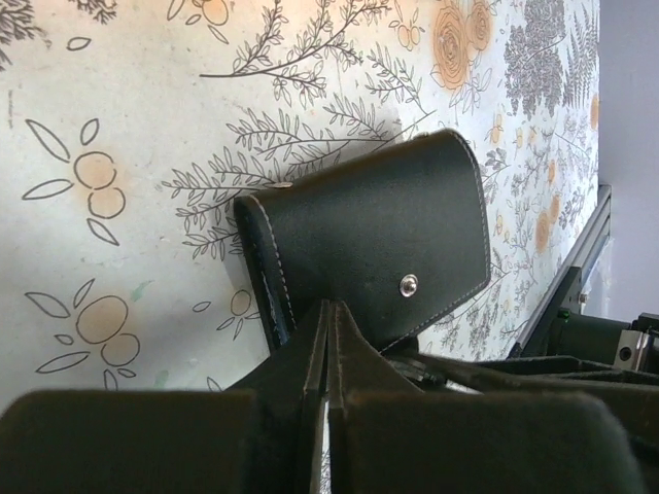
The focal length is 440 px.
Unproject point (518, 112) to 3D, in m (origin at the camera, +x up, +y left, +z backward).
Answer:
(0.098, -0.138, -0.321)

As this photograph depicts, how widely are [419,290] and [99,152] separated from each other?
0.390 ft

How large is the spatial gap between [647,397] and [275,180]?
0.424 ft

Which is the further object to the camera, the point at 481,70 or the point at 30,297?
the point at 481,70

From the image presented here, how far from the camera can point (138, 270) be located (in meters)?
0.118

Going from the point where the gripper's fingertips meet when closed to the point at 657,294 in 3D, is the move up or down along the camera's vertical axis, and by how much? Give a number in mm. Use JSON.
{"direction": "down", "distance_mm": 51}

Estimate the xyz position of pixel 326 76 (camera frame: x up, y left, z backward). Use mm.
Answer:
(63, 1, -165)

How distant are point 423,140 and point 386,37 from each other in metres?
0.052

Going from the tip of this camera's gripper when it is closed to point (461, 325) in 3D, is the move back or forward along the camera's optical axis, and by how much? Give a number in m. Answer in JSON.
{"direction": "forward", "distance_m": 0.130}

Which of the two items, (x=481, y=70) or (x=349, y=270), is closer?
(x=349, y=270)

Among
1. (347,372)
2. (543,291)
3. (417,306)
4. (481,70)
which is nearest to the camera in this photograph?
(347,372)

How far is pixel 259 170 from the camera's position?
14.5 cm

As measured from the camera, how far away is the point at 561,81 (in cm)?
39.8

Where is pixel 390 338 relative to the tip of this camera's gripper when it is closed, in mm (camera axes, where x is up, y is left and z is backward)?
(-14, -24, -19)

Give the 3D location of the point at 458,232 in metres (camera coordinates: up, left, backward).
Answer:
(0.006, -0.053, -0.182)

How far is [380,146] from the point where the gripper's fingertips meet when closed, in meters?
0.082

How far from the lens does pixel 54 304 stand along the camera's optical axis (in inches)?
4.05

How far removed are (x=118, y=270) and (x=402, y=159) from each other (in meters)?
0.104

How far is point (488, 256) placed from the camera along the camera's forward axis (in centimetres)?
19.5

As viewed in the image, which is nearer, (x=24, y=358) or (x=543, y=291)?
(x=24, y=358)

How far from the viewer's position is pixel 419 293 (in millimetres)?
173

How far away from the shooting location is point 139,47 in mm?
113

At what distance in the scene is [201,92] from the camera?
12.7cm

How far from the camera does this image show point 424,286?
17.4 cm

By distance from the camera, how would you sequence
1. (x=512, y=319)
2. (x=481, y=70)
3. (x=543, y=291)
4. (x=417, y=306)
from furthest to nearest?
1. (x=543, y=291)
2. (x=512, y=319)
3. (x=481, y=70)
4. (x=417, y=306)

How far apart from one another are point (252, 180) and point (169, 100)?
0.035 m

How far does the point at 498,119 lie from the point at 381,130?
14.0cm
